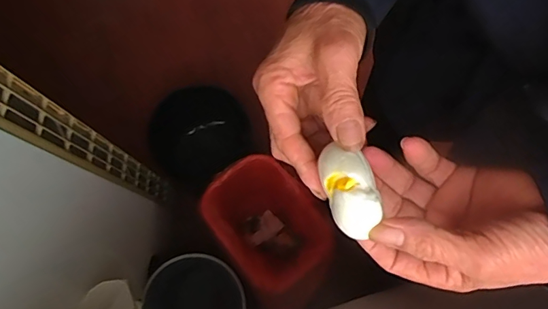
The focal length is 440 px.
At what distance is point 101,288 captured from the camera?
0.619 meters

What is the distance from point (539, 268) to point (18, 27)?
1721 mm

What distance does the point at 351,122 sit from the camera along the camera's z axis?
0.256 meters

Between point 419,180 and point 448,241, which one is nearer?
point 448,241

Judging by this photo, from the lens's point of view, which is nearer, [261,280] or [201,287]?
[261,280]

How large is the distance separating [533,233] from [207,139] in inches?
42.74

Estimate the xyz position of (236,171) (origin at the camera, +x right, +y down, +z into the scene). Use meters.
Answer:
(-0.079, 0.037, 0.940)

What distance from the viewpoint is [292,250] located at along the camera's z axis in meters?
1.076

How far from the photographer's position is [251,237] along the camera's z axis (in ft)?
3.665

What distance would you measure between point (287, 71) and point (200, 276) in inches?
35.46

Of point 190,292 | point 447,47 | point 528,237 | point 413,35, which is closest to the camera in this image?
point 528,237

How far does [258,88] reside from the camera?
284 millimetres

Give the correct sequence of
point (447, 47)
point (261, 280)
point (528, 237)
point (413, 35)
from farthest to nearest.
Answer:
point (261, 280)
point (413, 35)
point (447, 47)
point (528, 237)

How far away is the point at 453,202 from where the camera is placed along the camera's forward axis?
0.950ft

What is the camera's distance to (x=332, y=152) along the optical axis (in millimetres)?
261

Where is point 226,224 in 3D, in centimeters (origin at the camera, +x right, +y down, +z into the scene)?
(-9.9, 14.4, 90.9)

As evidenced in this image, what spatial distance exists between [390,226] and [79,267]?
0.844 metres

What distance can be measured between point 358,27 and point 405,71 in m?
0.249

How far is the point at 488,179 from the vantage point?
0.905ft

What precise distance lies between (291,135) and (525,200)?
14.1 centimetres

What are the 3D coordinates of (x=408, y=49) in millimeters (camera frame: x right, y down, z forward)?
(146, -114, 478)

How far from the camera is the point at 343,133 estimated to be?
10.11 inches

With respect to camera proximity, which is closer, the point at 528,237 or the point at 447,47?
the point at 528,237
